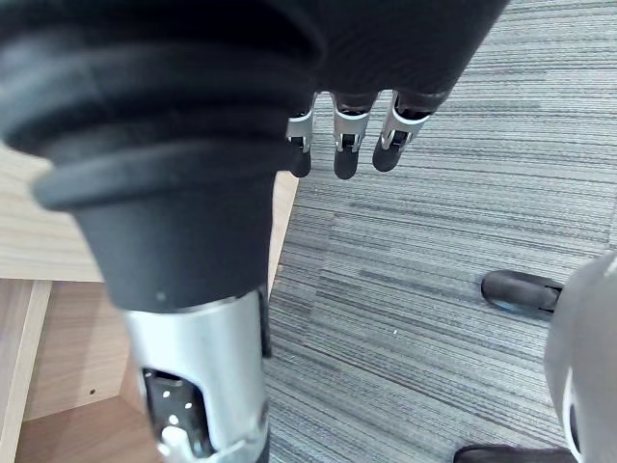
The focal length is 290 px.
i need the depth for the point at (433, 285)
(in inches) 21.1
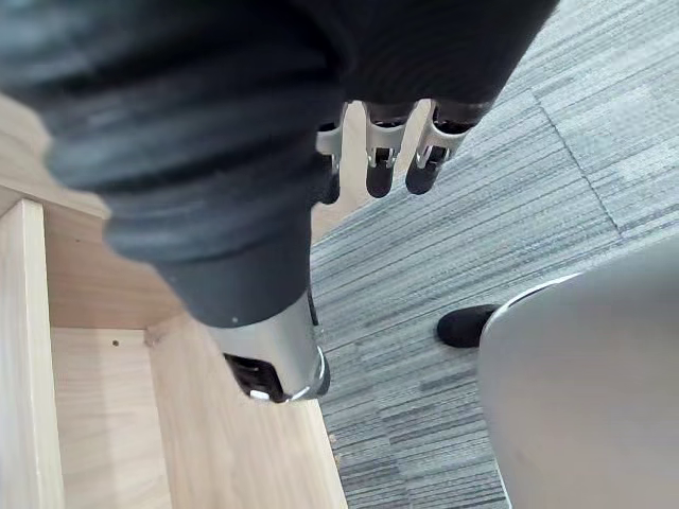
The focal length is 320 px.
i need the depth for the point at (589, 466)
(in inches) 3.9
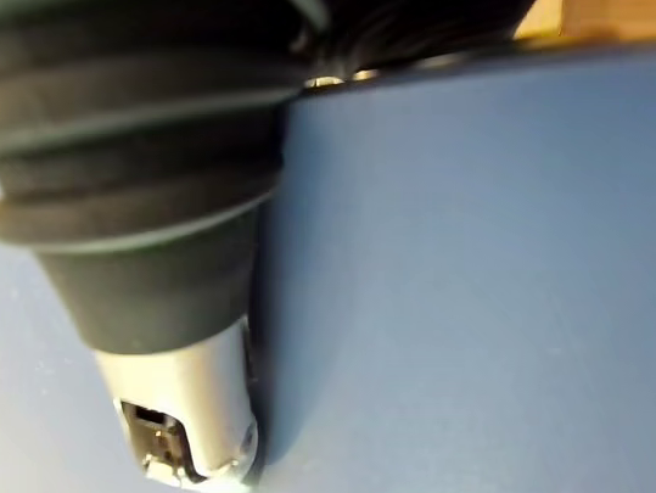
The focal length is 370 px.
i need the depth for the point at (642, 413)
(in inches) 2.1
